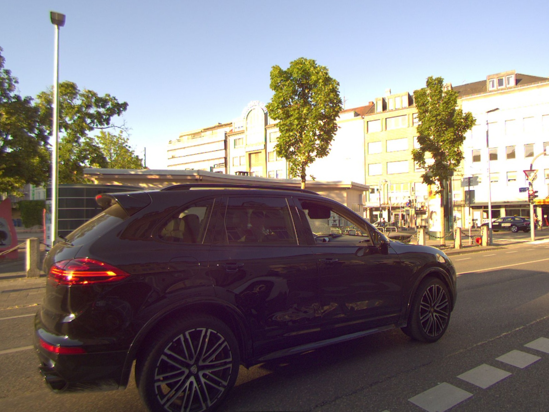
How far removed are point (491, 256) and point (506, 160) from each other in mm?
36478

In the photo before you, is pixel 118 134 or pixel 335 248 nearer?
pixel 335 248

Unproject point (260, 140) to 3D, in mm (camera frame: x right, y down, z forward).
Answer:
(-2588, -11284, 60715)

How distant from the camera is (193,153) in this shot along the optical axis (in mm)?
70653

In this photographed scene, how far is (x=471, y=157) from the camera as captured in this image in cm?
4928

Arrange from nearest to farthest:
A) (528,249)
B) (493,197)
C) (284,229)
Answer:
(284,229)
(528,249)
(493,197)

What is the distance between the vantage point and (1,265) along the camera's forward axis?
1092cm

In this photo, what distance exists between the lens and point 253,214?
9.65 feet

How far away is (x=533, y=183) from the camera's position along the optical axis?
132 ft

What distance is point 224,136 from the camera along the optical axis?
219 ft

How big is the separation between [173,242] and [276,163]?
57469 mm

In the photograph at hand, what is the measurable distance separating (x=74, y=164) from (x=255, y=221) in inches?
1066

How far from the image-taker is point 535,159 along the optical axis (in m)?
40.3

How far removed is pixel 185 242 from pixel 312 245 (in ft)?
3.93

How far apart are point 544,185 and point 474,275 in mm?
41776

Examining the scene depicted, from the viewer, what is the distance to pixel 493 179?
4270 centimetres

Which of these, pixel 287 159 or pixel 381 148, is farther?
pixel 381 148

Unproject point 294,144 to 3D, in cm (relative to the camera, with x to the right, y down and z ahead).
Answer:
(81, -242, 1375)

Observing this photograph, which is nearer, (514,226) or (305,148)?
(305,148)

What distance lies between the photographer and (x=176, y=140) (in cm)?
7369

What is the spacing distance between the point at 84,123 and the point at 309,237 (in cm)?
2239

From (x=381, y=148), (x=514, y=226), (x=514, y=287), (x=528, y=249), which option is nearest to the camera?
(x=514, y=287)

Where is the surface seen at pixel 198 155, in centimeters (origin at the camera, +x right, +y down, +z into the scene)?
(-1574, -998, 6971)
